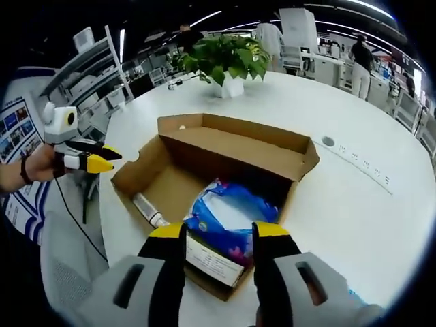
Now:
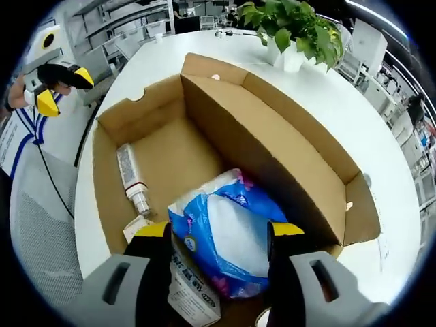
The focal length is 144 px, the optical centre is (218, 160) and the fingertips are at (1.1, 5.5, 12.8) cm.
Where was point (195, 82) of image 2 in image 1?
[170, 136]
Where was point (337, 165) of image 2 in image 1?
[292, 145]
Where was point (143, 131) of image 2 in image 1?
[147, 181]
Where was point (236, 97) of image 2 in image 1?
[202, 135]
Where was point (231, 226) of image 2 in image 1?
[224, 209]
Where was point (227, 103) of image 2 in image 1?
[198, 142]
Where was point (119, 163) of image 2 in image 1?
[138, 207]
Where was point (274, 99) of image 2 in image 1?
[229, 126]
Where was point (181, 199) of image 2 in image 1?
[189, 210]
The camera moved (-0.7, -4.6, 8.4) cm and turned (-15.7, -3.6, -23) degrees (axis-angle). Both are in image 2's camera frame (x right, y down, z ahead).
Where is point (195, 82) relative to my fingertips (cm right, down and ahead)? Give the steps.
Same point in image 1: (170, 136)
Lens distortion: too large to triangulate
Depth ~ 17.7 cm
Right of the camera ~ -3.2 cm
Down from the camera ~ -11.0 cm
Offset = (right, down, depth) - fingertips = (-3.2, -11.0, 17.7) - (1.1, 5.5, 12.8) = (-4.3, -16.5, 4.9) cm
Between the fingers? no
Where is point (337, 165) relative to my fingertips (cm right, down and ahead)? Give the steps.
Same point in image 1: (292, 145)
Lens distortion: large, but it has little effect on this depth
Without the rotation = (292, 145) rotated by (15.7, 3.6, 23) degrees = (315, 138)
Parallax in y = 138 - 165 = -27 px
Pixels from centre = 138 - 160 = -22 px
Depth = (focal length * move down - pixels from centre * move ahead) / parallax = (144 * (-4.6) - (-22) * 8.4) / (-27) = (-662.4 - (-184.8)) / (-27) = -477.6 / (-27) = 17.7 cm
Right of the camera ~ 19.6 cm
Down from the camera ~ 0.8 cm
Offset = (right, down, depth) - fingertips = (19.6, 0.8, 17.7) - (1.1, 5.5, 12.8) = (18.5, -4.7, 4.9) cm
Between the fingers? no
